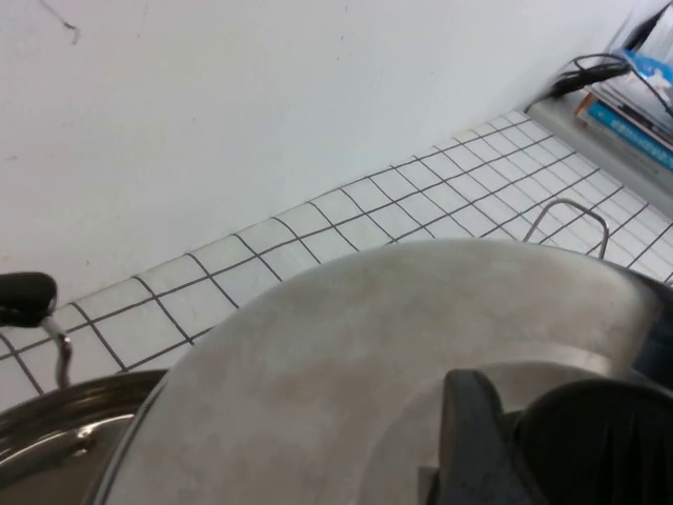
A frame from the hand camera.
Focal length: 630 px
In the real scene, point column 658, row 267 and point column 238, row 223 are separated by 51.7 cm, point to point.
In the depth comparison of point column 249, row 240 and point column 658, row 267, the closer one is point column 249, row 240.
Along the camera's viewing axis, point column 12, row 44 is 26.2 cm out.
